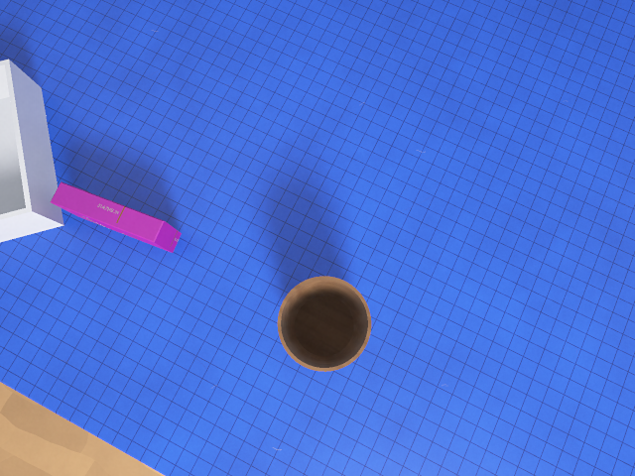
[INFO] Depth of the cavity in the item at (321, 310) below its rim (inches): 2.8
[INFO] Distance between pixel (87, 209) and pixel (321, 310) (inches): 7.5
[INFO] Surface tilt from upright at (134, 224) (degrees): 90
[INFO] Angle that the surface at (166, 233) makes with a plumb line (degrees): 0
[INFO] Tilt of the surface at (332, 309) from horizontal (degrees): 0
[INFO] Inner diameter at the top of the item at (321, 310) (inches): 2.1
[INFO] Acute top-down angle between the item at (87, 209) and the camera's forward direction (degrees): 66
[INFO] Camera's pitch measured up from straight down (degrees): 12
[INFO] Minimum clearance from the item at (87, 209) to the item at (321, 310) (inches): 4.2
